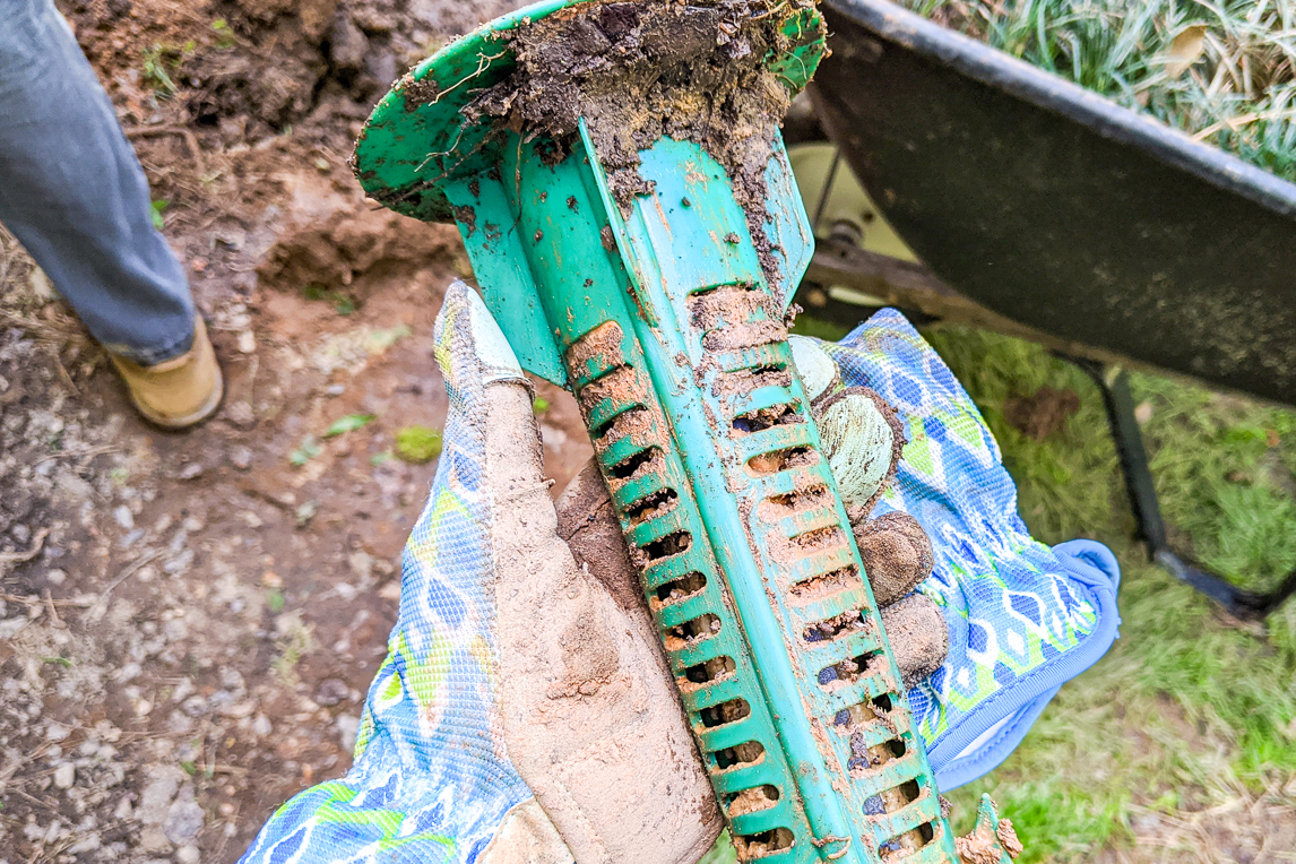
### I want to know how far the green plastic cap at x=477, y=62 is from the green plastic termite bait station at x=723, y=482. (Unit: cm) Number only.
9.0

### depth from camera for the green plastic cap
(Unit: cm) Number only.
20.5

